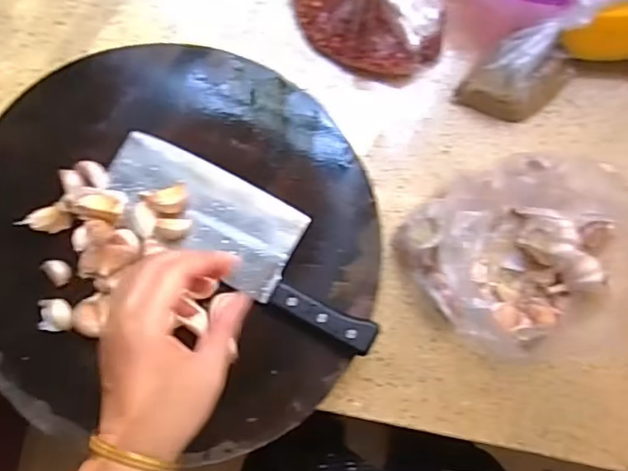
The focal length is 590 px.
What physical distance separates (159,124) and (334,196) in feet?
0.559

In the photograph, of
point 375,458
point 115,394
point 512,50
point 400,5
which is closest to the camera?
point 115,394

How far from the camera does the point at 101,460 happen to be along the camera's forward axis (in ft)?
1.099

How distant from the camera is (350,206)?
0.540m

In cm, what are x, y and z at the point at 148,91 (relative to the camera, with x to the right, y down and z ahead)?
(-14.8, -12.9, 55.5)

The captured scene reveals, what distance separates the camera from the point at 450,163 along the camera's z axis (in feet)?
1.954

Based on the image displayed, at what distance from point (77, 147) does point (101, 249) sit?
9.7cm

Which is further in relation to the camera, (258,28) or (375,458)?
(375,458)

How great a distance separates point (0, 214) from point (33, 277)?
2.41 inches

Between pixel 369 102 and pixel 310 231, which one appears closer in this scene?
pixel 310 231

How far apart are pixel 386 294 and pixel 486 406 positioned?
0.471 feet

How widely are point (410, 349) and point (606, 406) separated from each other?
0.680 feet

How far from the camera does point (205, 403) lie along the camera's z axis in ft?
1.170

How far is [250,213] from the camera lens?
0.534 metres

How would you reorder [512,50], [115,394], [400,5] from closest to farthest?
[115,394]
[400,5]
[512,50]

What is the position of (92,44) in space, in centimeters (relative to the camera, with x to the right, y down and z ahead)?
(-21.4, -18.3, 60.2)

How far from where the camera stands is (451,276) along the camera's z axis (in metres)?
0.426

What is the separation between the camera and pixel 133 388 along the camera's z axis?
0.337 m

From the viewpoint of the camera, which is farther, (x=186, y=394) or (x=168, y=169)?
(x=168, y=169)

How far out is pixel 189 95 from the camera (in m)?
0.559

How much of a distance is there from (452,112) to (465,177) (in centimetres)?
8.8

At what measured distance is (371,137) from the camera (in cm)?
59.5

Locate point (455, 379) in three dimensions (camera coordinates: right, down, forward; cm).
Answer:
(13.5, 13.9, 55.5)
